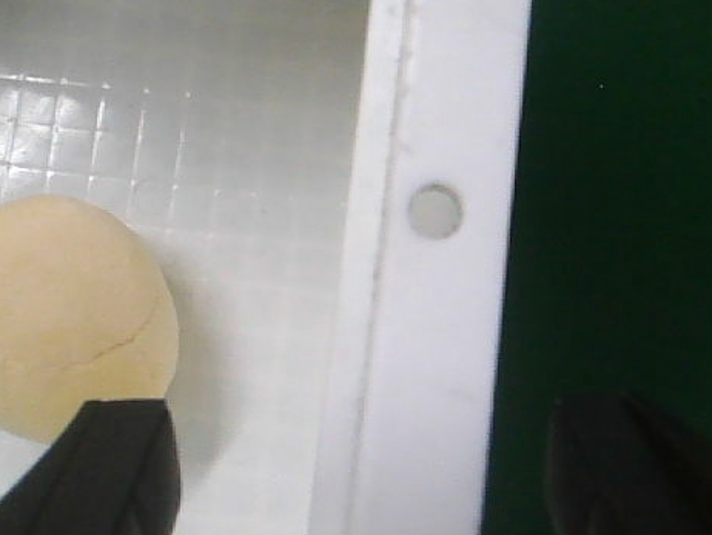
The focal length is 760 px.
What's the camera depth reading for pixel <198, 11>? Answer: 31.4 cm
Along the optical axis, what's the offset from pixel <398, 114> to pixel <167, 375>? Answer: 17.5 cm
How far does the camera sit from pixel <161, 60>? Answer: 31.2 cm
